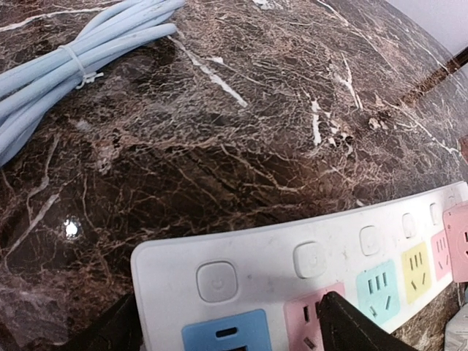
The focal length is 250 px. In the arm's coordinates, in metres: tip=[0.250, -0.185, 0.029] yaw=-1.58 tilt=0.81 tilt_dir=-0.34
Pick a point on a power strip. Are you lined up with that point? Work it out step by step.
Power strip: pixel (241, 289)
Going straight down, the gripper lands at: (234, 309)
Offset right in the image: about 0.000 m
Offset up in the image: about 0.009 m
Image right, in the arm's axes = (cos(yaw), sin(yaw)) = (cos(-1.58), sin(-1.58)) = (-0.009, -1.000)
Image up, in the arm's axes = (-sin(yaw), cos(yaw)) = (1.000, -0.009)
Move = offset right * image right + offset up * image up = 0.000 * (-0.009, -1.000) + 0.009 * (1.000, -0.009) = (0.009, 0.000) m
Target = tip + move = (0.250, -0.185) + (0.009, 0.000) = (0.259, -0.185) m
Length of the move = sqrt(0.009^2 + 0.000^2) = 0.009 m
Lined up (within 0.02 m)? 0.009 < 0.02, so yes
